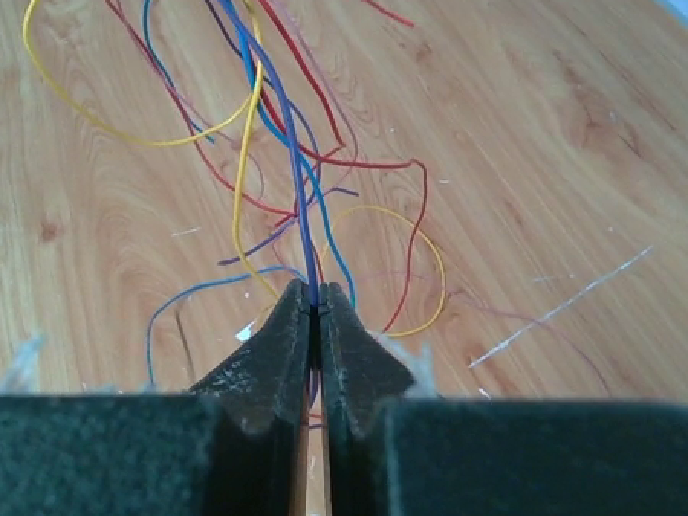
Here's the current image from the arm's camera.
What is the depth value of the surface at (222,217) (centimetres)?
44.6 cm

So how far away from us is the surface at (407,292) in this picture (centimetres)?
41.9 cm

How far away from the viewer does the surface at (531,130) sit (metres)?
0.490 m

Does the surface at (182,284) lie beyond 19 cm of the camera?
yes

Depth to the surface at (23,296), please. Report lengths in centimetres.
41.3 cm

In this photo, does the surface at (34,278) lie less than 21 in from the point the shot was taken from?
yes

